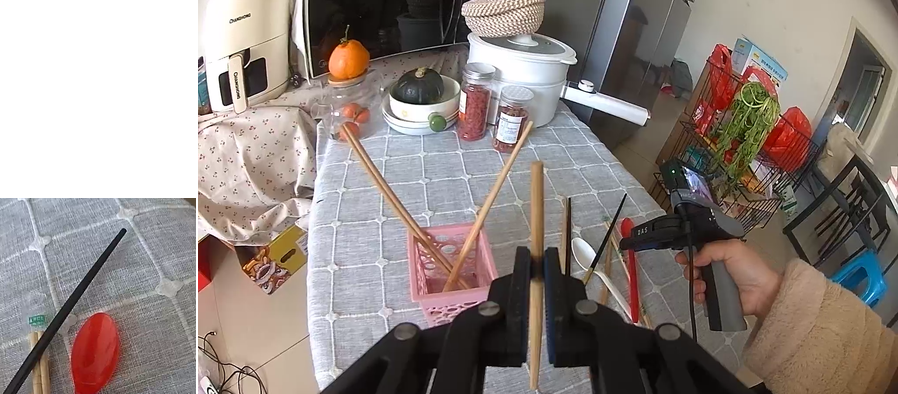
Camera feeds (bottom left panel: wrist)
Question: Along the camera's optical axis, how much farther is the grey checked tablecloth at pixel (165, 230) than the red spoon at pixel (84, 383) in inches?
Answer: The depth gap between the red spoon at pixel (84, 383) and the farther grey checked tablecloth at pixel (165, 230) is 1.7 inches.

Question: Is the gap between the camera and the point at (128, 260) smaller than 10 inches?
Answer: Yes

Question: If you measured from the camera, how much farther would the point at (13, 237) be than the point at (24, 317) in inches?
Answer: From the camera, the point at (13, 237) is more distant than the point at (24, 317) by 1.3 inches.

Question: camera to the point at (82, 378) distance pls
Answer in inches.
Answer: Relative to the camera, the point at (82, 378) sits at a depth of 4.7 inches.

Question: What's the range from the camera to the black chopstick at pixel (56, 323) in inches?
Answer: Relative to the camera, the black chopstick at pixel (56, 323) sits at a depth of 5.4 inches.

Question: Which has more distance from the camera: the point at (135, 307) or the point at (108, 212)?
Answer: Between the point at (108, 212) and the point at (135, 307), the one lying at greater depth is the point at (108, 212).

Question: What's the distance between the red spoon at pixel (84, 383) and the grey checked tablecloth at pixel (165, 230) in inches?
Answer: The 3D distance between the red spoon at pixel (84, 383) and the grey checked tablecloth at pixel (165, 230) comes to 4.8 inches.

